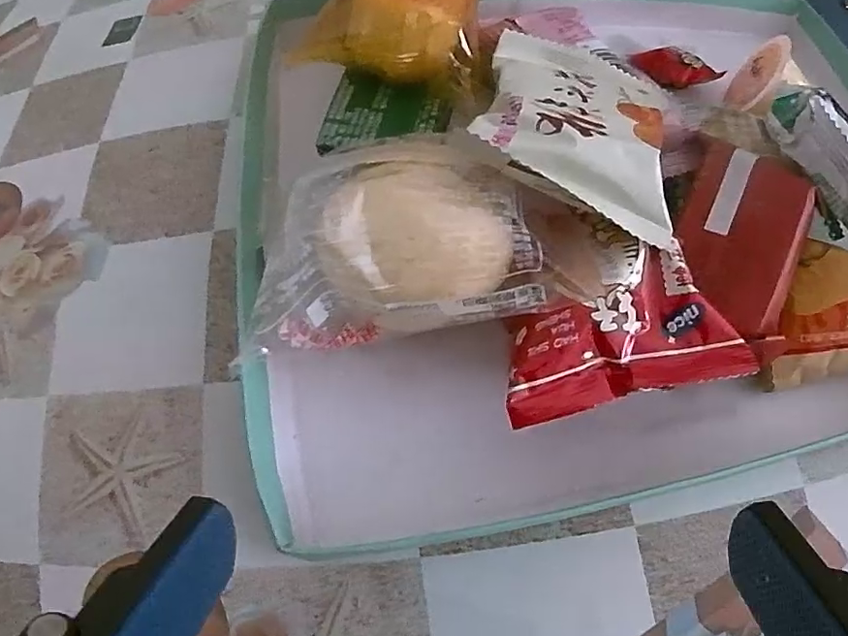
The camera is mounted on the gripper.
direction to move the bagged round bun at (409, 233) to reach the red box at (748, 210), left or right: right
from the camera's view, the red box at (748, 210) is, relative to the white packet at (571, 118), on the right.
Vertical direction in the photo, the white packet to the bagged round bun: down.
